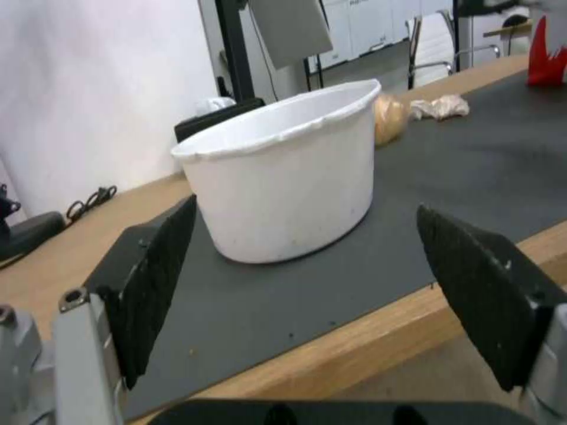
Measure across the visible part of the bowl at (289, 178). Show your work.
Real size ≈ 17.8 cm
Edges: (201, 210), (374, 148)
Size in pixels = sqrt((374 - 201)^2 + (210 - 148)^2) = 184 px
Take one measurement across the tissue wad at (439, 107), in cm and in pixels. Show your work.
Real size ≈ 3.6 cm
Edges: (438, 98), (441, 119)
Size in pixels = sqrt((441 - 438)^2 + (119 - 98)^2) = 21 px
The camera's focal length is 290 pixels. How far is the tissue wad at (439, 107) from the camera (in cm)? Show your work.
Distance from the camera = focal length * real size / size in pixels = 290 * 3.6 / 21 = 49.7 cm
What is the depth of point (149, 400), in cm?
19.2
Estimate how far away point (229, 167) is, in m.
0.237
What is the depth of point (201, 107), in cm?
70.7
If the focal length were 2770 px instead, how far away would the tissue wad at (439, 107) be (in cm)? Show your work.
Distance from the camera = focal length * real size / size in pixels = 2770 * 3.6 / 21 = 474.9 cm
